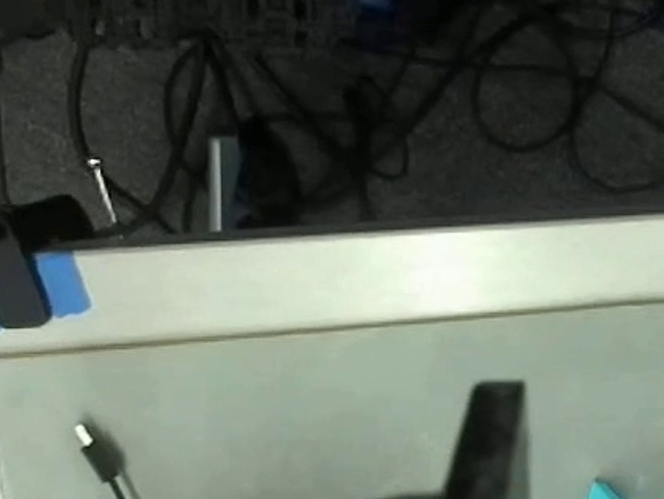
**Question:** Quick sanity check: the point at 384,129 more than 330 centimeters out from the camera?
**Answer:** no

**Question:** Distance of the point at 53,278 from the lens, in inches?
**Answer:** 29.0 inches

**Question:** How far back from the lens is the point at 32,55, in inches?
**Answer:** 63.0 inches

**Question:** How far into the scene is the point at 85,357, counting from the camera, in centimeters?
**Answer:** 73.9 centimeters

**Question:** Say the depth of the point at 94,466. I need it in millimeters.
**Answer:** 737 millimeters

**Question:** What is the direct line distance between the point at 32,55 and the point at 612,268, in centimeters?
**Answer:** 113.0 centimeters

